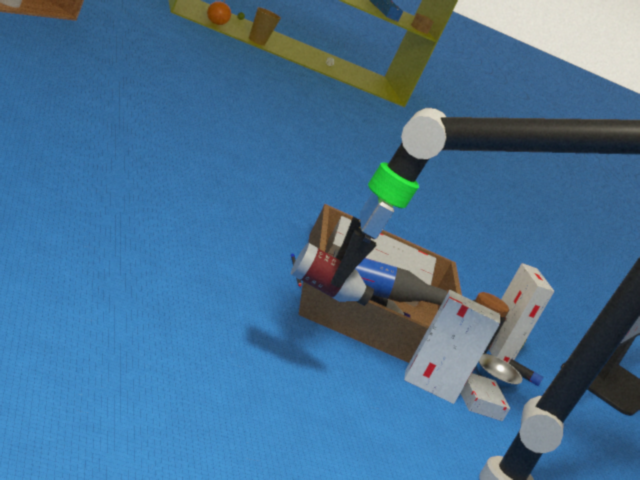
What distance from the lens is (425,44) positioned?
3.811m

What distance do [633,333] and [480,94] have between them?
8.295 feet

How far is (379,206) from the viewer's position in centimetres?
163.9

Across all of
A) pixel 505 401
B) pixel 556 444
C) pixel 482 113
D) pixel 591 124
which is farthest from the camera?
pixel 482 113

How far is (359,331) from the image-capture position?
2.000 metres

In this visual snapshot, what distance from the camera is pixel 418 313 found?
88.02 inches

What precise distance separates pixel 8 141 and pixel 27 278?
50.3 centimetres

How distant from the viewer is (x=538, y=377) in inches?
85.54

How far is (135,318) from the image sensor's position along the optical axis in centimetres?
172.6

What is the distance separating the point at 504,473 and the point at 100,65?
152.4cm

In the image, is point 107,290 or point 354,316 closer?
point 107,290

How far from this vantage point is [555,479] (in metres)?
1.866

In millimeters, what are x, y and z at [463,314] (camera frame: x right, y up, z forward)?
(238, -123, 1895)

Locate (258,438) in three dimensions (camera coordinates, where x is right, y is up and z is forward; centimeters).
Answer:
(-8.5, -27.4, 157.8)

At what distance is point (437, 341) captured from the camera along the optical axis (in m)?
1.916

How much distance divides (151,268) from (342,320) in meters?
0.345

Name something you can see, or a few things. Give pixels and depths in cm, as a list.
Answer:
- box (521, 311): 216.9 cm

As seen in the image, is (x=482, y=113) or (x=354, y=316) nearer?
(x=354, y=316)
